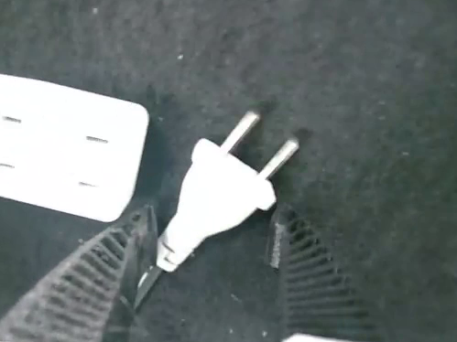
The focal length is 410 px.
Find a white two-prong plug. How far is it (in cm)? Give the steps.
Location: (218, 193)
Endpoints: (183, 181), (255, 210)
Apparent span = sqrt((255 - 183)^2 + (210 - 181)^2) = 78 px
Real span ≈ 2.2 cm
Distance from the camera = focal length * real span / apparent span = 410 * 2.2 / 78 = 11.6 cm
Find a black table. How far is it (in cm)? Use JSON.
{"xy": [374, 36], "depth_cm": 11.1}
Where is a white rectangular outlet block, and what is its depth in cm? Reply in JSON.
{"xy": [39, 144], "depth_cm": 10.5}
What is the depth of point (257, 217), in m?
0.12
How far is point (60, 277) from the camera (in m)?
0.10
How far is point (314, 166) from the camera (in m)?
0.12
